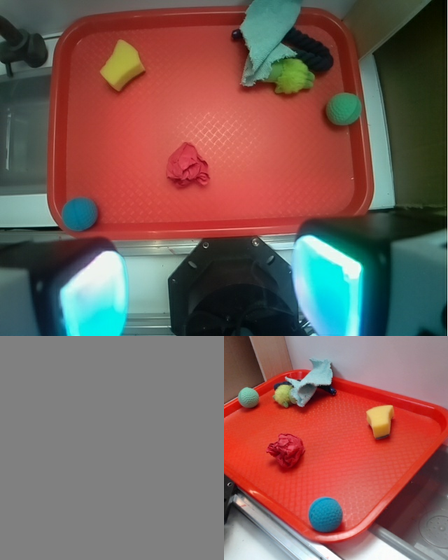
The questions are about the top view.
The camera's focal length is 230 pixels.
the yellow-green toy at <293, 75> camera depth = 10.9 inches
the yellow sponge at <121, 65> distance from the surface at <162, 298> = 11.5 inches
the yellow sponge at <121, 65> depth estimate = 10.8 inches
distance camera to the orange-red tray at <126, 190> = 11.5 inches
sensor-to-teal cloth at <269, 36> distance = 10.7 inches
range the green ball at <343, 108> to the blue yarn ball at <80, 213> = 13.4 inches
